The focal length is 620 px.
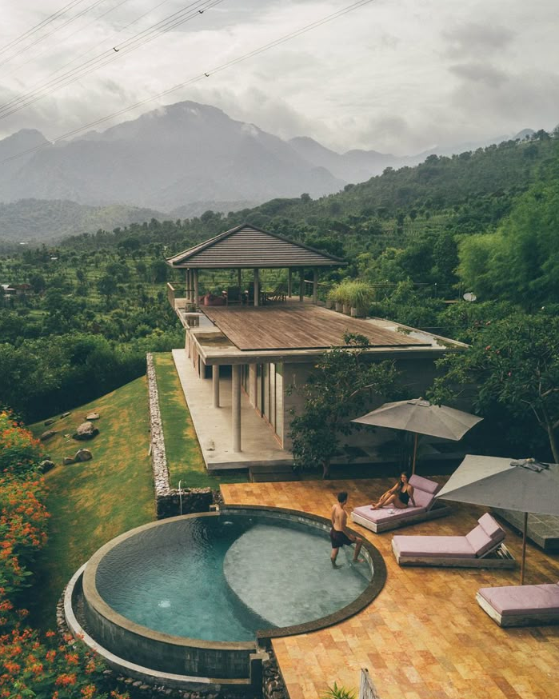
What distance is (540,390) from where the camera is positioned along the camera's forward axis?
531 inches

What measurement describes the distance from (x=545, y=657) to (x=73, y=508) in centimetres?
1379

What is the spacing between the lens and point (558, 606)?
31.8 feet

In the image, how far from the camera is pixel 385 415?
14590 millimetres

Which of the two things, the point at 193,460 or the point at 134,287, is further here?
the point at 134,287

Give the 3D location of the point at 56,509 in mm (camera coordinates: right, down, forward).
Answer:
(-6733, 4814, 18609)

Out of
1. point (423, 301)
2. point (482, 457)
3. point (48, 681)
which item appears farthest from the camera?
point (423, 301)

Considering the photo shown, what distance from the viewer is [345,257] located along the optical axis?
5680 cm

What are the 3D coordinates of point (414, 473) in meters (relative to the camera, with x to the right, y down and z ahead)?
(3.51, 3.21, 16.05)

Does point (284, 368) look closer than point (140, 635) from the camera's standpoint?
No

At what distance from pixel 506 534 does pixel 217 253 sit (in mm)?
16388

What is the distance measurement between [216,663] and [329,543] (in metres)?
3.93

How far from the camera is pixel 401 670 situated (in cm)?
855

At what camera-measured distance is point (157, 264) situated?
75462 millimetres

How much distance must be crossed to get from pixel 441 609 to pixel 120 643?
532 cm

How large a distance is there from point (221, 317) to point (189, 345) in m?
8.11

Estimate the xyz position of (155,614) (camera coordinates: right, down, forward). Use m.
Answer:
(-2.15, 4.59, 10.67)

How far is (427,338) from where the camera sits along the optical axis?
64.2 ft

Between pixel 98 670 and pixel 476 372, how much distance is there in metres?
10.7

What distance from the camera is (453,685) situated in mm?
8235

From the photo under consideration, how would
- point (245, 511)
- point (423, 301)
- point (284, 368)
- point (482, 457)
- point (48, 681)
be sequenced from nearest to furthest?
point (48, 681) → point (482, 457) → point (245, 511) → point (284, 368) → point (423, 301)

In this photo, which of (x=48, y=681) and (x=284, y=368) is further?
(x=284, y=368)

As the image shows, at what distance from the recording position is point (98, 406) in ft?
100
